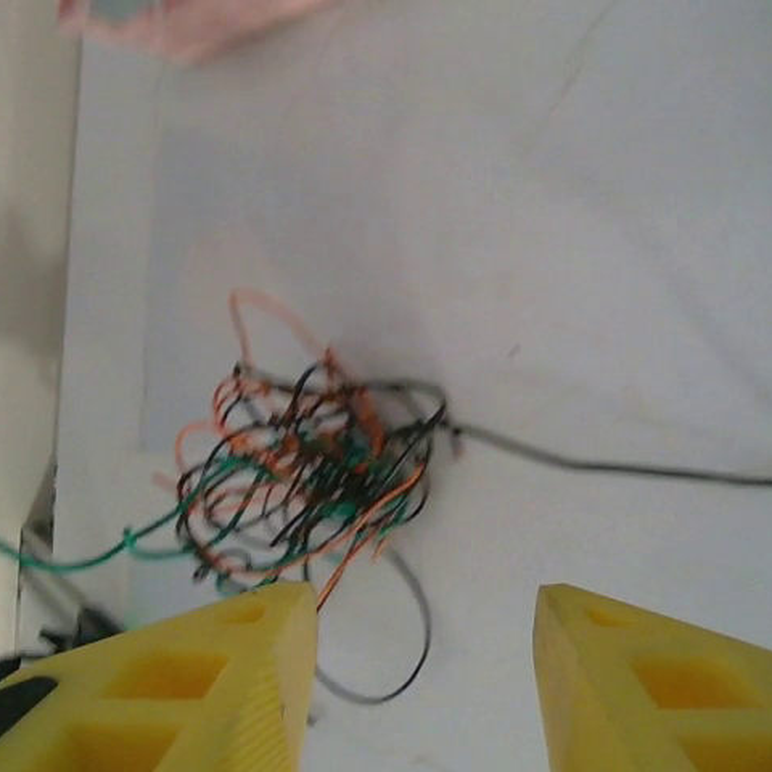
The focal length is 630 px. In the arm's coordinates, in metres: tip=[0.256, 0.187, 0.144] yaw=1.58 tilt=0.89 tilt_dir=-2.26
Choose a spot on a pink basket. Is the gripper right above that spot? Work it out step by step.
Pink basket: at (185, 31)
Going straight down, the gripper lands at: (725, 516)
Offset right in the image: about -0.287 m
Offset up in the image: about 0.260 m
Image right, in the arm's axes = (cos(yaw), sin(yaw)) = (cos(1.58), sin(1.58)) = (-0.009, 1.000)
Image up, in the arm's axes = (-sin(yaw), cos(yaw)) = (-1.000, -0.009)
Move = offset right * image right + offset up * image up = -0.287 * (-0.009, 1.000) + 0.260 * (-1.000, -0.009) = (-0.257, -0.289) m
Target = tip + move = (0.256, 0.187) + (-0.257, -0.289) = (-0.001, -0.102) m
Length of the move = sqrt((-0.257)^2 + (-0.289)^2) = 0.387 m
Lined up (within 0.02 m)? 0.387 >= 0.02, so no
